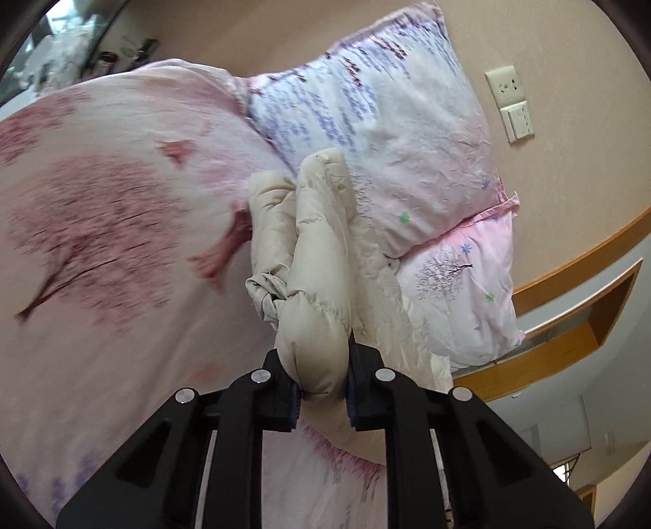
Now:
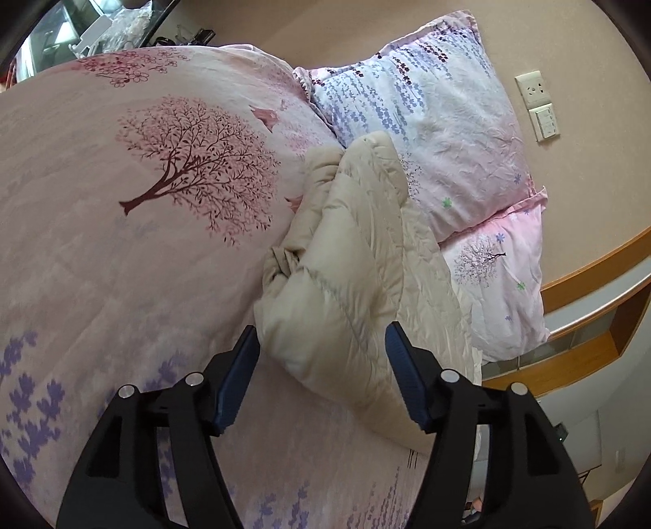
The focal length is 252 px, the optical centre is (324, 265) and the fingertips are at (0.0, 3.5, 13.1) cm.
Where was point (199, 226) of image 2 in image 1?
[87, 322]
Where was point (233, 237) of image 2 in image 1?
[122, 327]
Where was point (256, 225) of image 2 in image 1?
[150, 304]
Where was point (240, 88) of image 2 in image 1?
[150, 119]
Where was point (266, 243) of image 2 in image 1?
[164, 322]
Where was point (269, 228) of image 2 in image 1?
[168, 303]
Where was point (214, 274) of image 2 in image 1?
[109, 372]
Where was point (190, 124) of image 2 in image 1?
[80, 192]
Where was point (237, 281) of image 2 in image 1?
[133, 373]
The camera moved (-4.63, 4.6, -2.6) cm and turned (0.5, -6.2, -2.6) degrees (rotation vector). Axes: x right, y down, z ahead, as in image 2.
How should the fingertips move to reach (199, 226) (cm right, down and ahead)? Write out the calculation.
In image 1: (87, 322)
Lens distortion: too large to triangulate
Estimated depth ≈ 12.3 cm
Right of the camera ≈ -6.7 cm
Down from the camera ≈ -2.1 cm
Offset = (right, down, depth) − fingertips = (-6.7, -2.1, 12.3) − (0.0, 3.5, 13.1) = (-6.7, -5.6, -0.8) cm
Between the fingers? no
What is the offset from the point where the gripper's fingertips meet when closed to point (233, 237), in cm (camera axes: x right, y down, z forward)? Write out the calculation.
In image 1: (122, 327)
Lens distortion: too large to triangulate
Estimated depth ≈ 14.0 cm
Right of the camera ≈ -5.3 cm
Down from the camera ≈ -1.7 cm
Offset = (right, down, depth) − fingertips = (-5.3, -1.7, 14.0) − (0.0, 3.5, 13.1) = (-5.3, -5.2, 0.9) cm
Between the fingers? no
